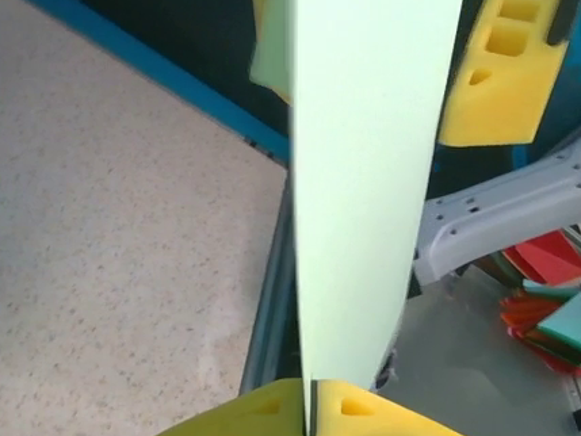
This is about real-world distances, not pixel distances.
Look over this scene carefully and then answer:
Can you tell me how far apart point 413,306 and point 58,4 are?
23.38 inches

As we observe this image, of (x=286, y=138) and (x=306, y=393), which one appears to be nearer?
(x=306, y=393)

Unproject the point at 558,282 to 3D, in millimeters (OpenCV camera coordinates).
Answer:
(405, 97, 781)

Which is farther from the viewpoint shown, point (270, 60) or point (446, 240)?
point (446, 240)

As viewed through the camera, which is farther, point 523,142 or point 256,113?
point 256,113

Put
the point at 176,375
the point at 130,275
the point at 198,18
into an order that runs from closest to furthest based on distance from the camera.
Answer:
the point at 176,375, the point at 130,275, the point at 198,18

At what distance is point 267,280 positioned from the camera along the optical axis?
565 mm

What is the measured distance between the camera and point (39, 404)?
14.19 inches

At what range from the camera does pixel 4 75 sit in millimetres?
526

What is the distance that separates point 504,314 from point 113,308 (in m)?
0.584

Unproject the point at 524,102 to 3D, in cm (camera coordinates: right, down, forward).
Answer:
(7.1, -3.5, 15.7)

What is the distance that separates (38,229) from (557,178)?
43.6 centimetres

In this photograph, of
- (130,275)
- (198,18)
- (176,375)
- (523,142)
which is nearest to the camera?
(523,142)

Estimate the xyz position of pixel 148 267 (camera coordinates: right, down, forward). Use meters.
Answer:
(-0.129, 0.045, 0.485)

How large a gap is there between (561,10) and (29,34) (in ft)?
1.927

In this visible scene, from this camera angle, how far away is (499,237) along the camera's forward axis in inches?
17.69

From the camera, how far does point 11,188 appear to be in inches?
17.78

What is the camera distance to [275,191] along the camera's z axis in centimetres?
67.5

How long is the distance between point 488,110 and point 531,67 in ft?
0.057

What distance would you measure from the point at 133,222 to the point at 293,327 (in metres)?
0.188

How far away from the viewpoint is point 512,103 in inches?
6.16

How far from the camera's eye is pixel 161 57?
28.67 inches

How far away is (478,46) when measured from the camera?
0.508 ft
